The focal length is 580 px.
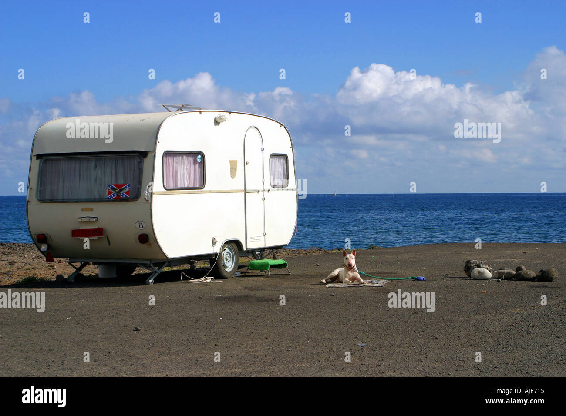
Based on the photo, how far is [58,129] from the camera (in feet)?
39.3

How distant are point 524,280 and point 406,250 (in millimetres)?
7895

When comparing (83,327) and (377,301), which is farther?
(377,301)

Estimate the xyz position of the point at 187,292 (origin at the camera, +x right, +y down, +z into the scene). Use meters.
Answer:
(-1.80, 1.60, 10.94)

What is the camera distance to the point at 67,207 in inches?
457

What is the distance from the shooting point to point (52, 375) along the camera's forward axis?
570cm

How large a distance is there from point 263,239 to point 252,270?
1.04m

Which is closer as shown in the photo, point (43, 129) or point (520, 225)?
point (43, 129)

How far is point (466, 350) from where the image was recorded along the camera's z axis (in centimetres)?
653

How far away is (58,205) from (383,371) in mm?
8291

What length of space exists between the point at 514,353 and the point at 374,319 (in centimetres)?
224

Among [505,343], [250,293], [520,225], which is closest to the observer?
[505,343]

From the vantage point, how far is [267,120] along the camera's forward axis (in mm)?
14367

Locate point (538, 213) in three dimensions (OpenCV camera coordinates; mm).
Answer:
(33482, 655, 75875)

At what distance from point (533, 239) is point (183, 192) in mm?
28016

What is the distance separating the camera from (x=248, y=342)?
23.0ft

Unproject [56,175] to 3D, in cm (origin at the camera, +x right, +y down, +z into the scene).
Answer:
(-463, -67, 1184)

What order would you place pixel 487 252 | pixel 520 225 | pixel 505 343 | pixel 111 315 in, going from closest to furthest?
pixel 505 343 < pixel 111 315 < pixel 487 252 < pixel 520 225

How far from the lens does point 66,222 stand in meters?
11.6

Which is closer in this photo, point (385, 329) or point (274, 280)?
point (385, 329)

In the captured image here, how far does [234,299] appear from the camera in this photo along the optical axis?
10016mm

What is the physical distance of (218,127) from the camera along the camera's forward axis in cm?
1266

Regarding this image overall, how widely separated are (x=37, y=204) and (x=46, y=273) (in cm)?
414
